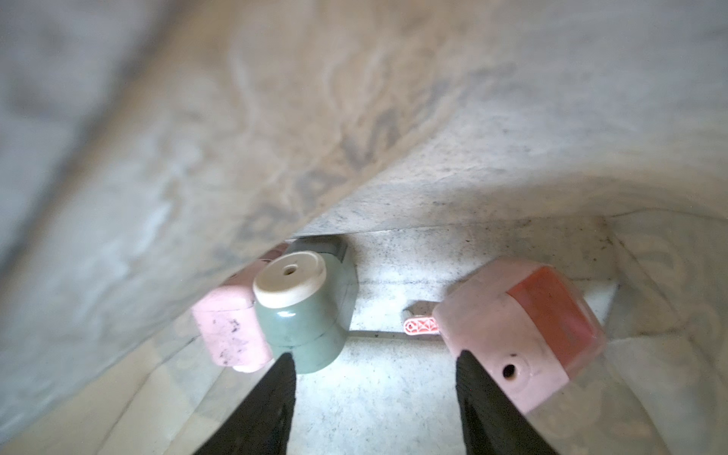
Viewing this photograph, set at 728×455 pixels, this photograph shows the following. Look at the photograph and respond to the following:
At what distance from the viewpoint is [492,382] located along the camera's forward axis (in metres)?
0.078

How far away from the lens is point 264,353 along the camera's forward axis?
0.185 metres

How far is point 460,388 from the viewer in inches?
3.80

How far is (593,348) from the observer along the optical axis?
14.0 centimetres

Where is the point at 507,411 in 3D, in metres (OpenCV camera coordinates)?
(0.038, 0.046, 0.068)

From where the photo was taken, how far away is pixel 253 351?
7.27 inches

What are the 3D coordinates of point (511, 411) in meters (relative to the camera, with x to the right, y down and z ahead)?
(0.039, 0.046, 0.068)

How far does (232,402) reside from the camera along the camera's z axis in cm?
21.8

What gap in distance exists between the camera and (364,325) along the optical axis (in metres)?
0.223

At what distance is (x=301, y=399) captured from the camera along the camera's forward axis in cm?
23.2

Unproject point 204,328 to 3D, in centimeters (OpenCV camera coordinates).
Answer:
(-11.7, 7.0, 18.5)

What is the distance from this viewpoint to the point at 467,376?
0.284 feet
